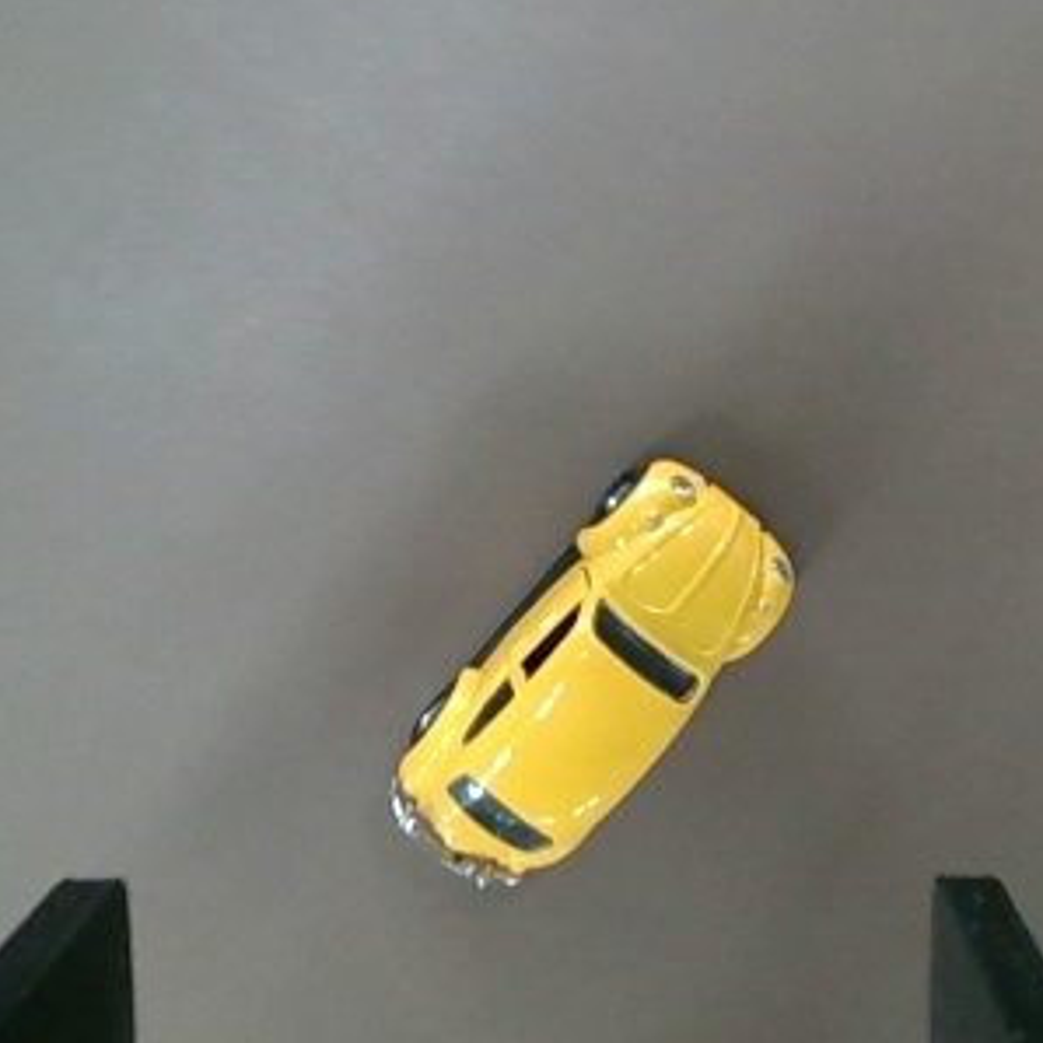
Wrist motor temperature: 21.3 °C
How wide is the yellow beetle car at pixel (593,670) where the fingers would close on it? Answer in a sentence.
It measures about 0.046 m.

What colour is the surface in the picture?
The surface is grey.

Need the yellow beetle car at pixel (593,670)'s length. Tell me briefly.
Around 0.111 m, longest side.

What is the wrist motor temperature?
The wrist motor temperature is 21.3 °C.

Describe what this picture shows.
A small yellow toy car sits on a plain grey surface, with two dark gripper fingers at the bottom corners.

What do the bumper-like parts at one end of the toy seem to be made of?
Shiny, chrome-like metal or plastic

